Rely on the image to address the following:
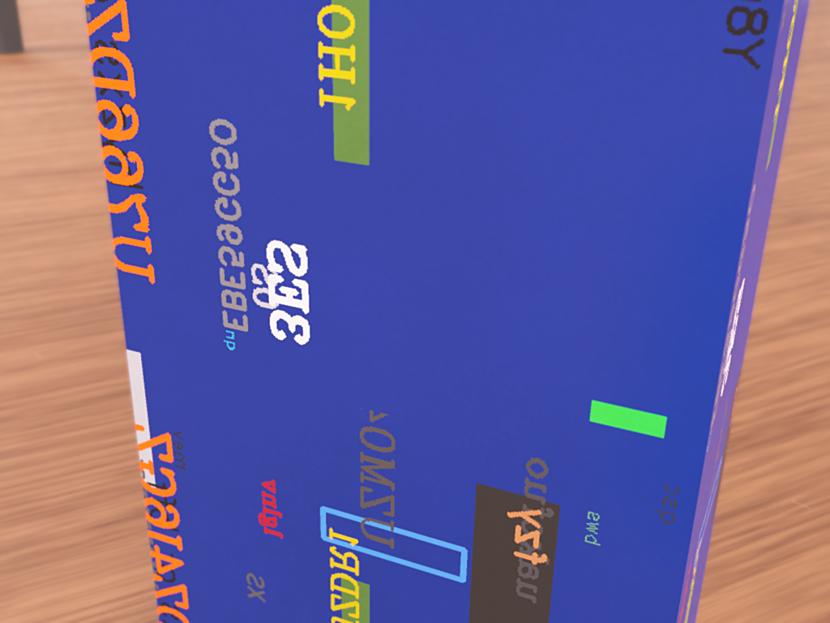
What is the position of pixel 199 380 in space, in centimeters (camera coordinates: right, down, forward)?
(-3.5, 1.1, 16.1)

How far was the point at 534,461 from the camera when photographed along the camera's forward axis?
0.14 metres

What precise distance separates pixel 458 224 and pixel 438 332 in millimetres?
17

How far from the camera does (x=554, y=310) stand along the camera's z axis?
130mm

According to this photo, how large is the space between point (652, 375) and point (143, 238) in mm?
79

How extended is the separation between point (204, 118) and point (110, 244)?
0.35 metres

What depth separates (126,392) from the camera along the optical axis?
0.34m

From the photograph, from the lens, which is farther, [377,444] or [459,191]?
[377,444]

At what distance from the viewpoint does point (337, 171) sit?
135mm

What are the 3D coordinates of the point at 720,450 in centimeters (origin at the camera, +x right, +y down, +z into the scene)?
(5.2, 2.4, 16.8)

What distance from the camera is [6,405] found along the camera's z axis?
336mm

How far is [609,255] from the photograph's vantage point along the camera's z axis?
124 millimetres

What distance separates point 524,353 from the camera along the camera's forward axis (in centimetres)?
13.4

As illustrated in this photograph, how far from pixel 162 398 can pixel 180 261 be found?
1.05 inches

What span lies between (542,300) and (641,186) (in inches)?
0.81

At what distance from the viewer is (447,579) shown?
15.6 centimetres

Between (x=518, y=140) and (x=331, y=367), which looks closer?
(x=518, y=140)

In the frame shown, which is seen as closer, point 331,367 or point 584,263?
point 584,263

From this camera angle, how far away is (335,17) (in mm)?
126

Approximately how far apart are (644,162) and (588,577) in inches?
2.47

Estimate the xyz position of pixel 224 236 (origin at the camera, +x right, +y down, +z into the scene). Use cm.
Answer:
(-2.8, -1.1, 14.7)
